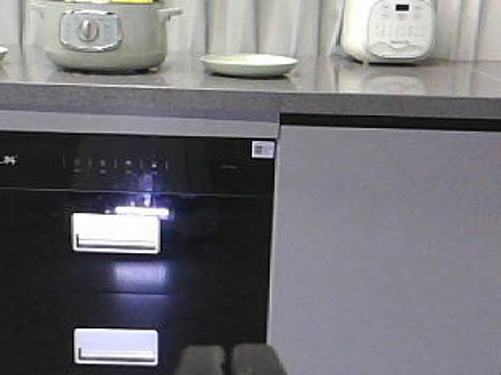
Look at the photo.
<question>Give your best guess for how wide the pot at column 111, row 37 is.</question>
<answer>0.13 metres</answer>
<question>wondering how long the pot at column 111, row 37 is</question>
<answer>0.23 metres</answer>
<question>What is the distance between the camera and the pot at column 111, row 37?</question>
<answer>1.49 metres</answer>
